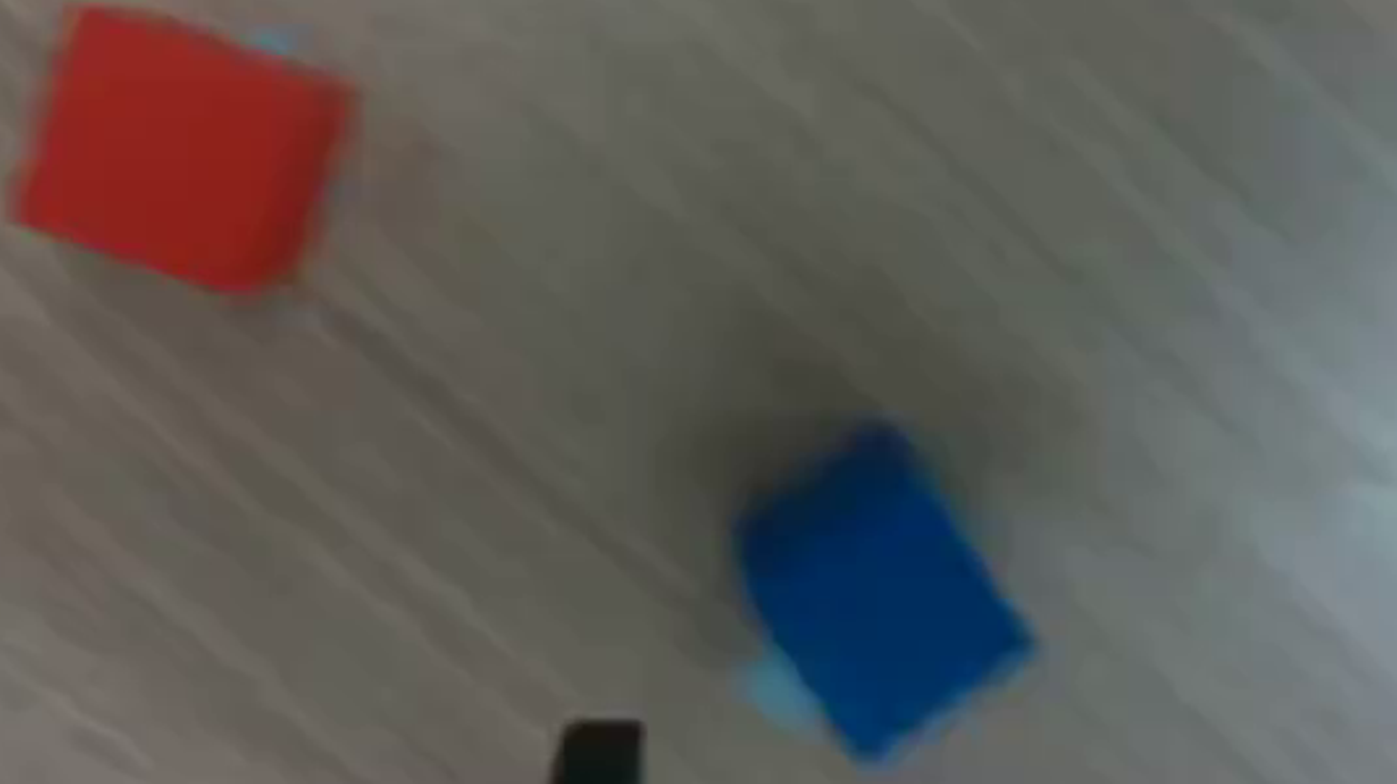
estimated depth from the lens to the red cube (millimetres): 172
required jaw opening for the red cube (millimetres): 30
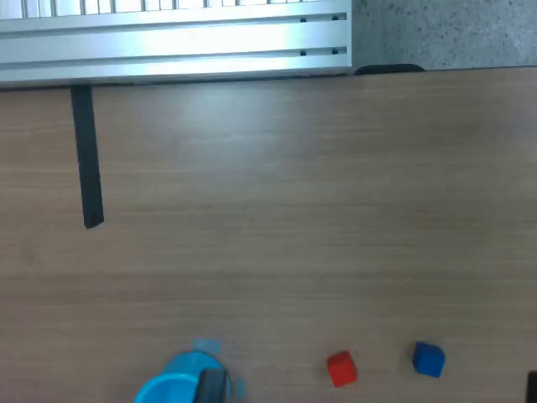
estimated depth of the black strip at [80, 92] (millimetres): 566
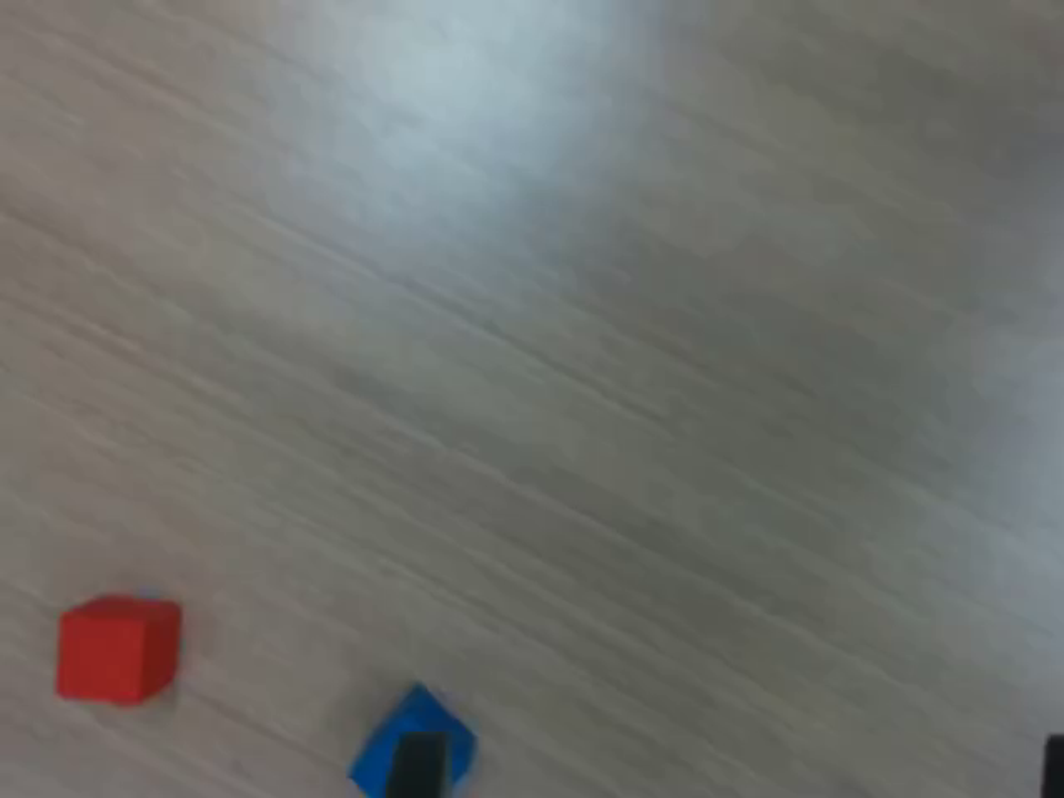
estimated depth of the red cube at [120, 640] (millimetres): 294
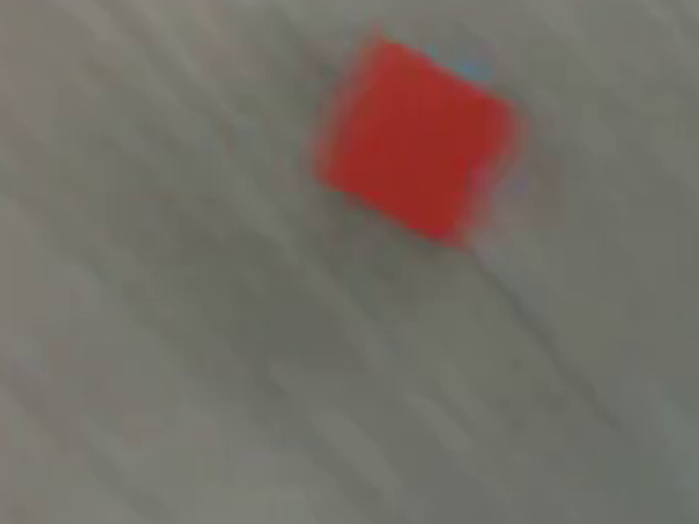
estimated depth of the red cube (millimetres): 222
